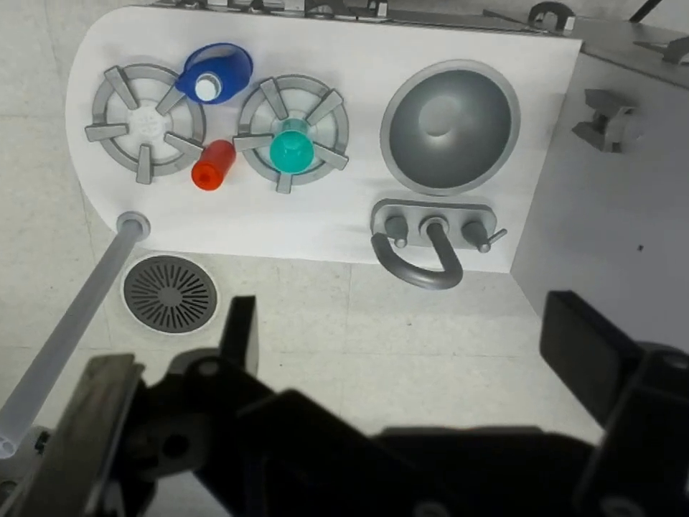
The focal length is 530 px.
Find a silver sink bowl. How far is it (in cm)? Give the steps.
Location: (453, 115)
Edge pixels: (382, 150), (518, 105)
Apparent size = √((518 − 382)² + (150 − 105)²) = 143 px
Actual size ≈ 16.0 cm
Distance from the camera = focal length × actual size / apparent size = 530 × 16.0 / 143 = 59.3 cm
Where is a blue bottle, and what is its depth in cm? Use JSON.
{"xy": [217, 72], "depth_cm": 49.7}
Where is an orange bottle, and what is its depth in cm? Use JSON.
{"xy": [210, 169], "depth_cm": 55.0}
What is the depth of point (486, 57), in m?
0.581
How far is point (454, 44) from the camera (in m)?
0.576
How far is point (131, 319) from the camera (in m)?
1.250
